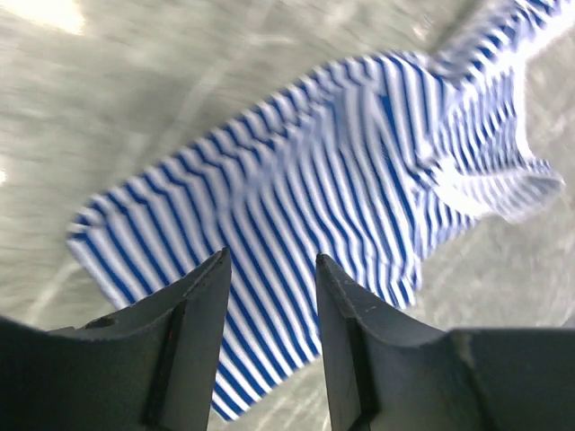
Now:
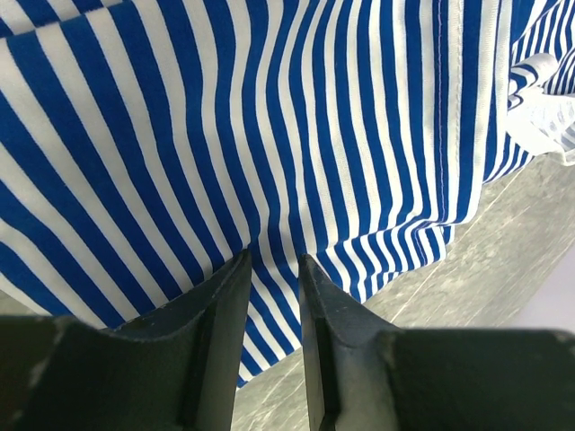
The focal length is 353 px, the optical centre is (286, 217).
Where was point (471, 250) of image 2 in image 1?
[441, 307]
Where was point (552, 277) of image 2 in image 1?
hidden
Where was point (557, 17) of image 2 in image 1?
[459, 135]
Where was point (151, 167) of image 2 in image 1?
[177, 233]
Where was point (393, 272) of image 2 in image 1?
hidden
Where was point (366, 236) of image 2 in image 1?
hidden
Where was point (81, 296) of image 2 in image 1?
moved
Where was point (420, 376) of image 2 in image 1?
on the gripper
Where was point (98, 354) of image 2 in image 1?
on the gripper
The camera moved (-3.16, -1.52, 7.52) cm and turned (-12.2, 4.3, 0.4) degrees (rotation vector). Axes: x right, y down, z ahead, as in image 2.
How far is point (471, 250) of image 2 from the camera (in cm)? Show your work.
Same point in image 1: (441, 307)
Lens distortion: small
Without the rotation = (441, 307) rotated by (12.2, -4.3, -0.4) degrees = (407, 228)
Disparity in x = 407 − 471 = -64 px
Pixels from centre = 407 − 286 = 121 px
Depth = (focal length × move right − pixels from centre × move ahead) ÷ disparity = (353 × (-3.16) − 121 × 7.52) ÷ (-64) = (-1115.48 − 909.92) ÷ (-64) = -2025.4 ÷ (-64) = 31.6 cm
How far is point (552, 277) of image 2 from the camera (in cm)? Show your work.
Same point in image 1: hidden, so can't triangulate
Depth ≈ 62.4 cm
